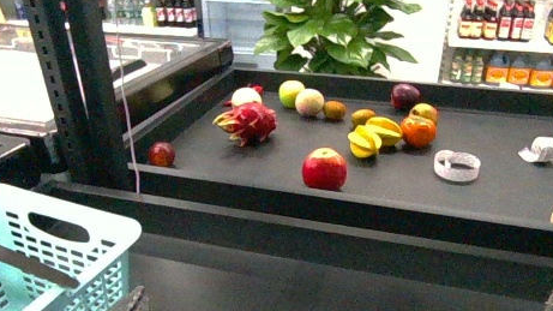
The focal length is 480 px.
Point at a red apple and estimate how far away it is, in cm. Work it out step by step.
Pixel: (324, 168)
Opposite edges: (302, 168), (346, 168)
Span in the image = 346 - 302 = 44 px
Real span ≈ 9.0 cm
Distance from the camera = focal length × real span / span in the image = 480 × 9.0 / 44 = 98.2 cm
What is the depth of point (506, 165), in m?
1.105
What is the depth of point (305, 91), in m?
1.380
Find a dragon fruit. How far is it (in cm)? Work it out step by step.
Pixel: (248, 120)
Opposite edges: (235, 108), (265, 137)
Span in the image = √((265 - 235)² + (137 - 108)²) = 42 px
Real span ≈ 10.4 cm
Distance from the camera = focal length × real span / span in the image = 480 × 10.4 / 42 = 118.9 cm
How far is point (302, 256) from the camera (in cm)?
81.1
